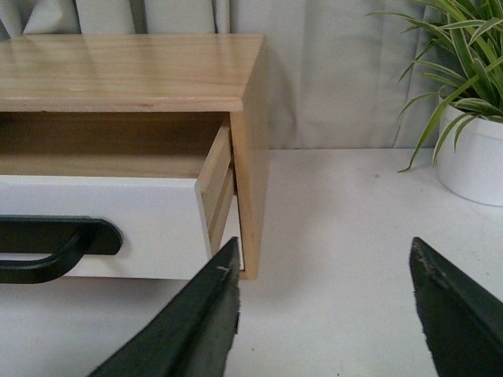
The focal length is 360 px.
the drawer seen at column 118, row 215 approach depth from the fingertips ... 4 inches.
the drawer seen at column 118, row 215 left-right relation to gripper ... Left.
